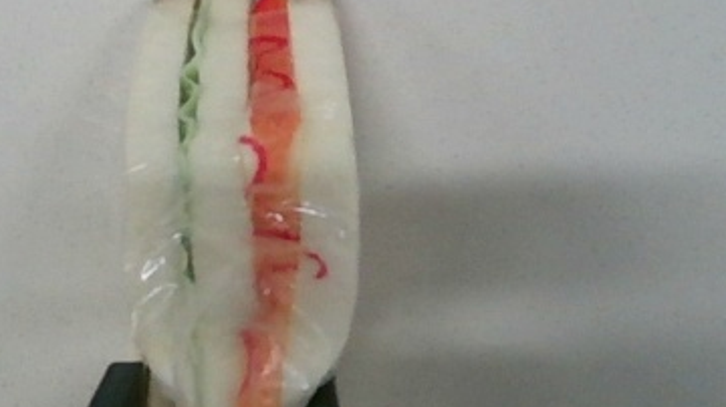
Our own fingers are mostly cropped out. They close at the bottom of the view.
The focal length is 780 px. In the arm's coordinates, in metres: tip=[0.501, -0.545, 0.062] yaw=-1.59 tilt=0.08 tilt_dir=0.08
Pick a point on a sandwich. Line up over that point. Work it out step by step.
Sandwich: pixel (247, 206)
Spot straight below the gripper: (223, 403)
Offset right in the picture ≈ 0.006 m
Offset up in the picture ≈ 0.042 m
Picture right, in the arm's axes = (cos(yaw), sin(yaw)) = (cos(-1.59), sin(-1.59)) = (-0.019, -1.000)
Picture up, in the arm's axes = (-sin(yaw), cos(yaw)) = (1.000, -0.019)
Move = offset right × picture right + offset up × picture up = 0.006 × (-0.019, -1.000) + 0.042 × (1.000, -0.019) = (0.042, -0.007) m
New position = tip + move = (0.501, -0.545) + (0.042, -0.007) = (0.543, -0.552) m
Length of the move = √(0.042² + (-0.007)²) = 0.043 m
Lined up to begin with (within 0.02 m)? 0.043 ≥ 0.02, so no
